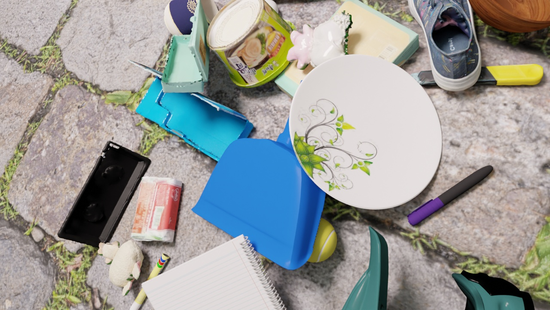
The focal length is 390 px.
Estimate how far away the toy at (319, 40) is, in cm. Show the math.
Edges: (287, 53), (348, 32)
Real size parallel to the image plane ~ 10.1 cm
Apparent size = sqrt((348 - 287)**2 + (53 - 32)**2) = 65 px
Distance = focal length * real size / apparent size = 390 * 10.1 / 65 = 60.6 cm
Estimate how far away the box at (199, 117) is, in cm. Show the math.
Edges: (130, 61), (252, 124)
Real size parallel to the image plane ~ 24.5 cm
Apparent size = sqrt((252 - 130)**2 + (124 - 61)**2) = 137 px
Distance = focal length * real size / apparent size = 390 * 24.5 / 137 = 69.7 cm
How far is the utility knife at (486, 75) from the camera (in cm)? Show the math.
Edges: (411, 75), (543, 73)
Real size parallel to the image plane ~ 19.2 cm
Apparent size = sqrt((543 - 411)**2 + (75 - 73)**2) = 132 px
Distance = focal length * real size / apparent size = 390 * 19.2 / 132 = 56.7 cm
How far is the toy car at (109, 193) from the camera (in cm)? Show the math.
Edges: (130, 149), (80, 243)
Real size parallel to the image plane ~ 20.1 cm
Apparent size = sqrt((130 - 80)**2 + (243 - 149)**2) = 106 px
Distance = focal length * real size / apparent size = 390 * 20.1 / 106 = 74.0 cm
